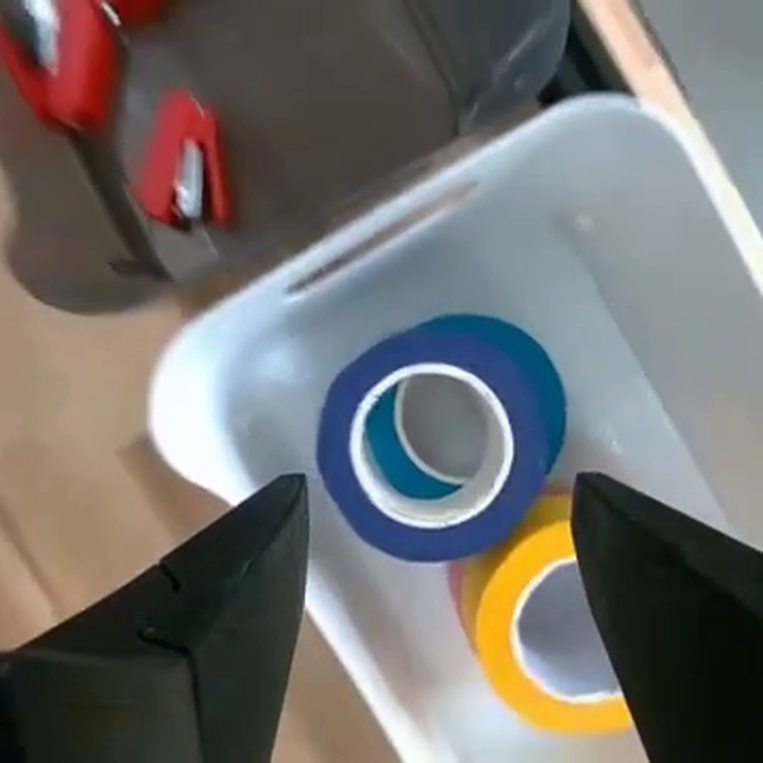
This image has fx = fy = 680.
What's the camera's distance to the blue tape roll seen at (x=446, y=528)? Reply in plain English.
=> Looking through the camera, the blue tape roll seen at (x=446, y=528) is about 7.0 in away.
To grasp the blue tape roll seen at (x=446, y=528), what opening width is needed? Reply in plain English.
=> A grasp on the blue tape roll seen at (x=446, y=528) requires a jaw opening of about 2.4 in.
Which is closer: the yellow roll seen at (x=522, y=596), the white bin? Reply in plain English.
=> The yellow roll seen at (x=522, y=596) and the white bin differ in depth, and the closer of them is the yellow roll.
